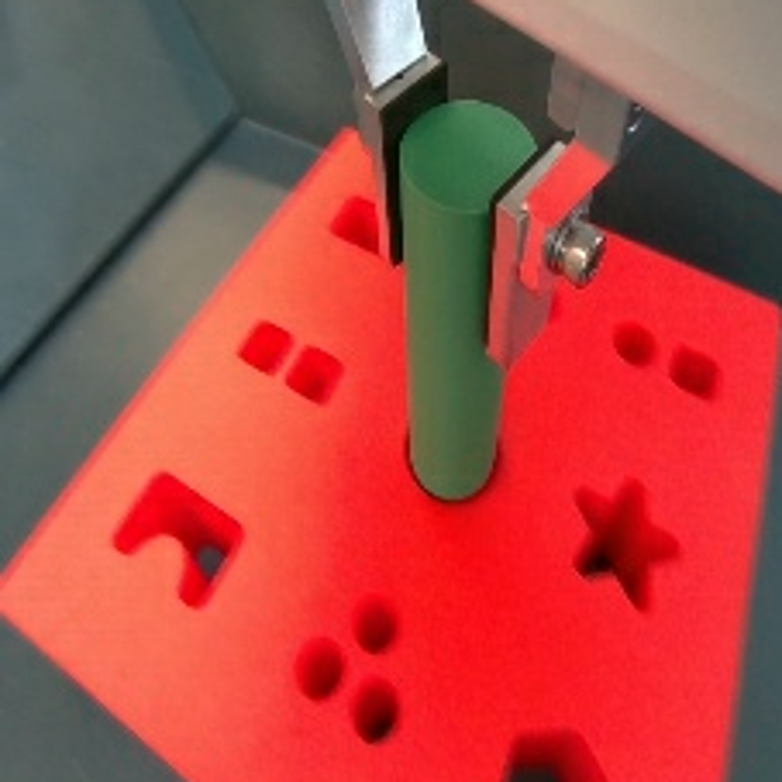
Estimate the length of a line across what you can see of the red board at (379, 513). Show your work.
True span ≈ 23.1 cm
Edges: (125, 415), (742, 653)
Span in pixels = √((742 − 125)² + (653 − 415)²) = 661 px
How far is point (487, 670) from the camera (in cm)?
16.8
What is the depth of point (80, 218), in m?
0.309
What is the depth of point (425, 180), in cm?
11.8
